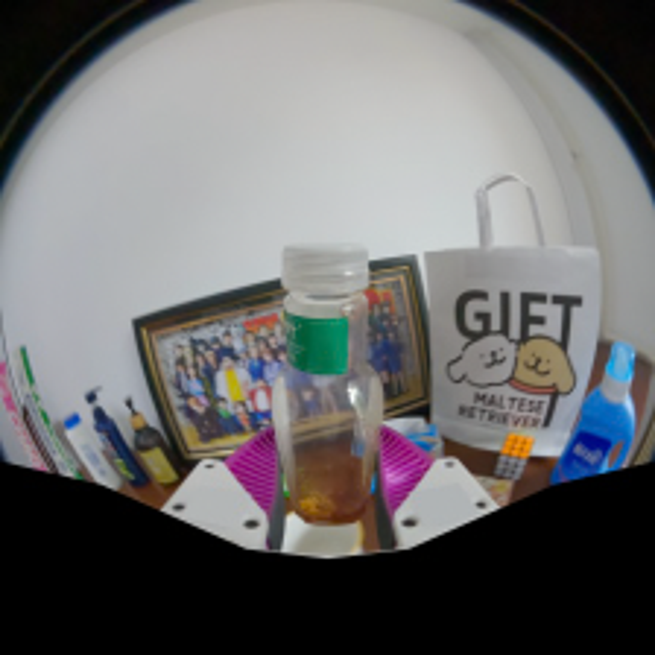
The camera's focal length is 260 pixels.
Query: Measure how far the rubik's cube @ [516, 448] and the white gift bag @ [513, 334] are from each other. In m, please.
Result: approximately 0.18 m
